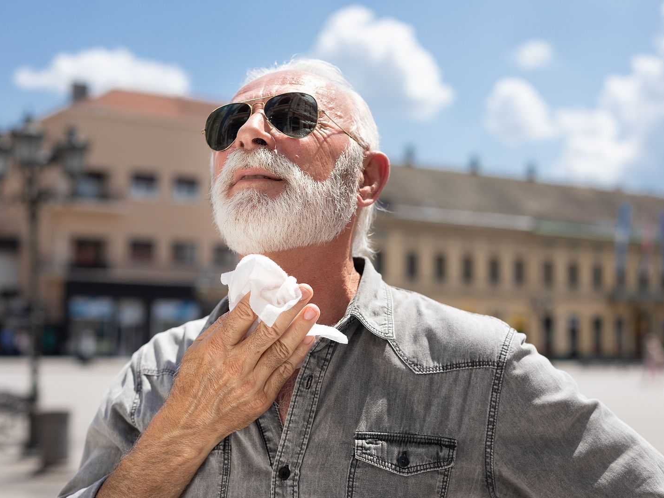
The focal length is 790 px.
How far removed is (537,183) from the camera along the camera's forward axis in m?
53.7

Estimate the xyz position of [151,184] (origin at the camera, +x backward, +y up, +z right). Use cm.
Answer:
(-4027, 333, -927)

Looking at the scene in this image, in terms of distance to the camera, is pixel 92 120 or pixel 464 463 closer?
pixel 464 463

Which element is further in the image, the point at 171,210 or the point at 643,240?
the point at 643,240

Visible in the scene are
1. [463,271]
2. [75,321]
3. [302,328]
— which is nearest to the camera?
[302,328]

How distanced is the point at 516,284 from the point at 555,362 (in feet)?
21.4

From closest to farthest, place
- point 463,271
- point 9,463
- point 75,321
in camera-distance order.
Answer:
point 9,463, point 75,321, point 463,271

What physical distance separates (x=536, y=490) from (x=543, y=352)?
44.4 meters

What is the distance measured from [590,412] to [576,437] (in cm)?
6

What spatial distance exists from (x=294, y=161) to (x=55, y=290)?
37.9 m

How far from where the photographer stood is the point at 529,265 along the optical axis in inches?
1865

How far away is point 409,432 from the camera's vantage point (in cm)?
166

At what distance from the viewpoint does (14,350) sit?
37.5 meters

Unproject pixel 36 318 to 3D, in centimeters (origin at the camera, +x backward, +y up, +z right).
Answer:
(-1132, -100, -428)

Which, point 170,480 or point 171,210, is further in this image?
point 171,210

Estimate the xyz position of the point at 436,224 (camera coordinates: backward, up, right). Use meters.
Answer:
(-44.63, 1.37, 5.94)

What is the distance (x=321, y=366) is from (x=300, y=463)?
0.69ft

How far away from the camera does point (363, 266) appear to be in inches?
82.7

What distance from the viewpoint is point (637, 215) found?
5459cm

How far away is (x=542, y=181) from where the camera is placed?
5408 centimetres

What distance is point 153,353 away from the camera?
1990 millimetres

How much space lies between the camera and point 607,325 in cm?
4953

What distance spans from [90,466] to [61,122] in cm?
3887
